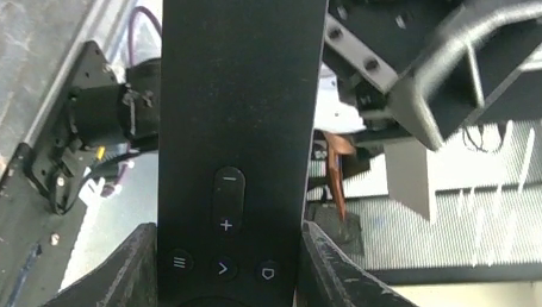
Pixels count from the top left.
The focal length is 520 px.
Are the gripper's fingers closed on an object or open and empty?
The gripper is closed on an object it is holding.
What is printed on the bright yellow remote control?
The remote is black, not yellow; it has plus, minus and other symbols.
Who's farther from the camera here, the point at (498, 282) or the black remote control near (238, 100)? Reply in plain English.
The more distant is the point at (498, 282).
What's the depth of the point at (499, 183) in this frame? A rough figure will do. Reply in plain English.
Roughly 443 centimetres from the viewpoint.
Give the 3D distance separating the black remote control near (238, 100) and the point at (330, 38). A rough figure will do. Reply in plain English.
Close to 11 centimetres.
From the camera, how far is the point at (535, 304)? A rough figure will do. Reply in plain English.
Somewhere near 409 centimetres.
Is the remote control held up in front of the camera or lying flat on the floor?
The remote control is held up in front of the camera.
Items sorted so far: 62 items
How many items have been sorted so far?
So far, 62 items have been sorted.
